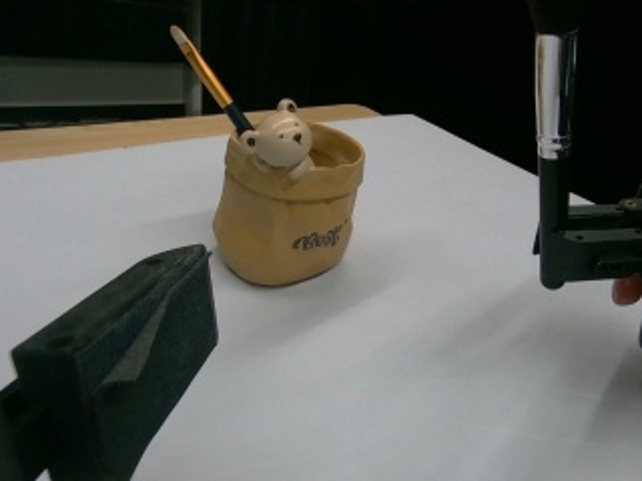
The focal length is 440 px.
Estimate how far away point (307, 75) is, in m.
1.484
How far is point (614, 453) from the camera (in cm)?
21.8
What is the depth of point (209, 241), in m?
0.283
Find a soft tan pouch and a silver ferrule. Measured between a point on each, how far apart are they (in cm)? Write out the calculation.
Soft tan pouch: pixel (283, 223), depth ≈ 23.5 cm
Silver ferrule: pixel (556, 45), depth ≈ 14.1 cm
Offset across the image ≈ 12.3 cm
Depth offset = 23.5 − 14.1 = 9.4 cm
Total distance = √(offset across the image² + depth offset²) = √(12.3² + 9.4²) = 15.5 cm
